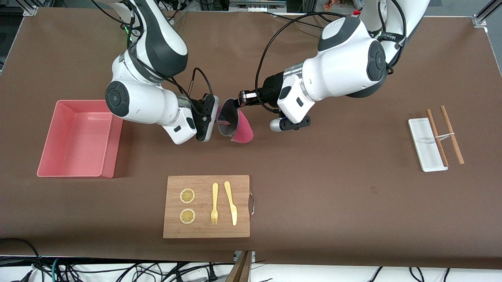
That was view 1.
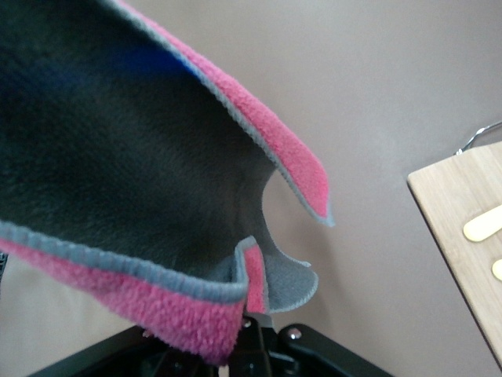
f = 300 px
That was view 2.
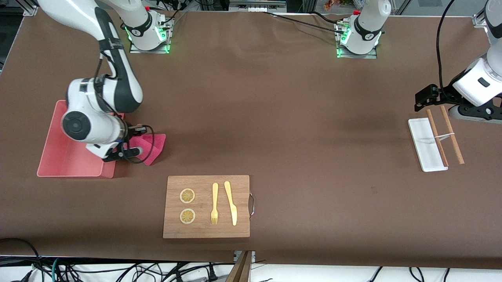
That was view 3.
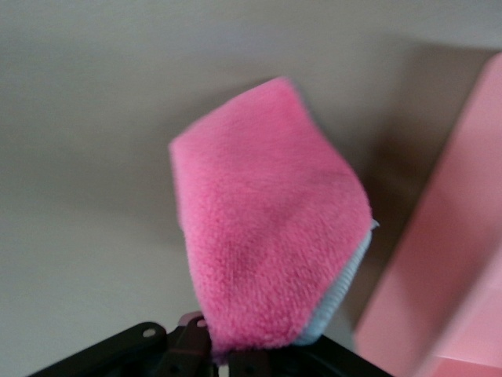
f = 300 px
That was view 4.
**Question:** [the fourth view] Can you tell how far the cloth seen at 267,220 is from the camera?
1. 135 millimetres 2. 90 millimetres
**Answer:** 1.

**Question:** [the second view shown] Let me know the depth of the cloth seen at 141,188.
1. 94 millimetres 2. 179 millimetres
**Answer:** 2.

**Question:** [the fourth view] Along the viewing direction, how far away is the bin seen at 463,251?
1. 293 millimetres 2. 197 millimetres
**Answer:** 2.

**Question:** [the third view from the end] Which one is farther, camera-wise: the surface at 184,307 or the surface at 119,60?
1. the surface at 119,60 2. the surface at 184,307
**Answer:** 1.

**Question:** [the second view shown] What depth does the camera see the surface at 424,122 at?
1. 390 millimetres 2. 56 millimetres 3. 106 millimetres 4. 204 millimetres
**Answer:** 1.

